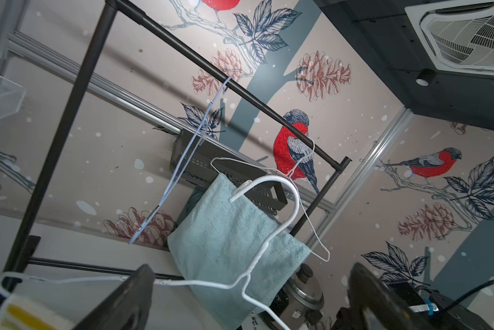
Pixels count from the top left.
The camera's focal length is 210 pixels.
Input: Suppose a fan blew on the striped towel located at [25, 323] from the side that faces away from the centre of the picture. Which way would it get pushed, left or right?
Output: right
Input: Suppose a robot must pull the striped towel located at [25, 323], not push it, so it ends up further off-centre in the image. Which side of the striped towel located at [25, 323] should the gripper hold, left or right?
Output: left
